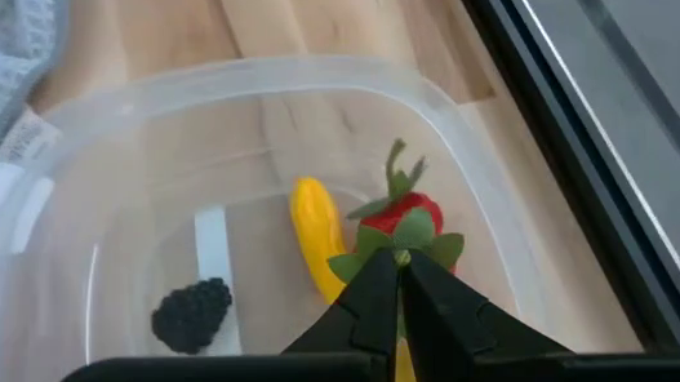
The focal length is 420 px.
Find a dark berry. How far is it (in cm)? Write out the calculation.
Position in the image: (192, 315)
Edges: (169, 294), (219, 330)
Size in the image = sqrt((219 - 169)**2 + (330 - 294)**2) = 62 px
True size ~ 2.1 cm
Distance from the camera = focal length * true size / size in the image = 420 * 2.1 / 62 = 14.2 cm
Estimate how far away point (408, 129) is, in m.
0.208
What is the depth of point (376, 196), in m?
0.188
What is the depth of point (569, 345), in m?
0.177
